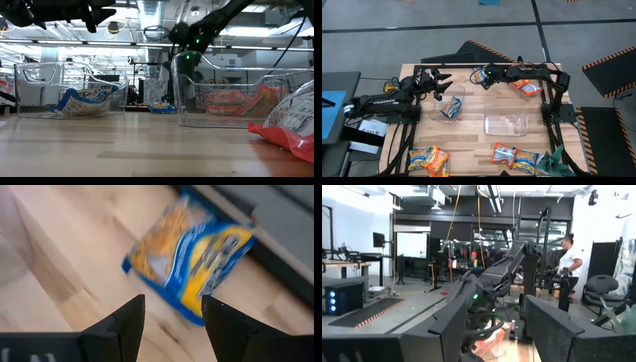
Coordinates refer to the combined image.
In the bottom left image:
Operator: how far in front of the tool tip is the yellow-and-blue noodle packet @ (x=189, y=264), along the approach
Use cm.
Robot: 7.6
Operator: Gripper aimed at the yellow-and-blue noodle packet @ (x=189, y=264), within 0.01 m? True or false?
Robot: false
